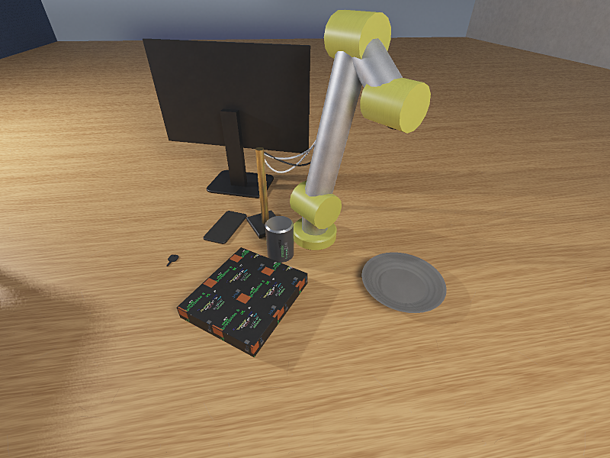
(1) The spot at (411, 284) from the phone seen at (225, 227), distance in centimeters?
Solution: ~56.1 cm
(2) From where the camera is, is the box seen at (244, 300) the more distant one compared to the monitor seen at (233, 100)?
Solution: nope
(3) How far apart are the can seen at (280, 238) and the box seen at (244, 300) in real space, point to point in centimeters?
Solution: approx 18.2 cm
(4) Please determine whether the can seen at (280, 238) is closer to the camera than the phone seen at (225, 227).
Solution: yep
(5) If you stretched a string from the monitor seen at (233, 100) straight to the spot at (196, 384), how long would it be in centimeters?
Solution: The distance is about 81.6 cm.
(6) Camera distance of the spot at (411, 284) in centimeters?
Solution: It's 80.2 cm away.
